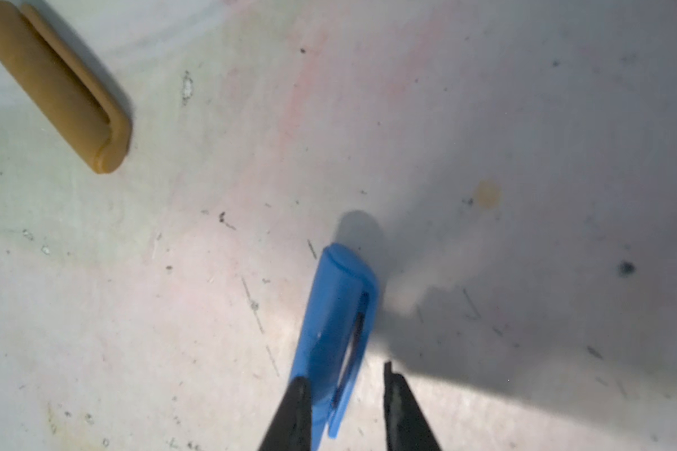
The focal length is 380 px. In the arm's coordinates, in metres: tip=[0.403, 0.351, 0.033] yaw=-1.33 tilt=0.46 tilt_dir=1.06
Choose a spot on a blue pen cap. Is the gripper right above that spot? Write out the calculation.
Blue pen cap: pixel (342, 304)
Spot straight below the gripper: (349, 374)
Offset right in the image ≈ 0.000 m
Offset up in the image ≈ 0.021 m
Image right, in the arm's axes = (cos(yaw), sin(yaw)) = (cos(-1.33), sin(-1.33)) = (0.238, -0.971)
Image up, in the arm's axes = (-sin(yaw), cos(yaw)) = (0.971, 0.238)
Move = offset right × image right + offset up × image up = 0.000 × (0.238, -0.971) + 0.021 × (0.971, 0.238) = (0.020, 0.005) m
Goal = tip + move = (0.403, 0.351) + (0.020, 0.005) = (0.423, 0.356) m
Length of the move = √(0.020² + 0.005²) = 0.021 m
Lined up (within 0.02 m)? 0.021 ≥ 0.02, so no
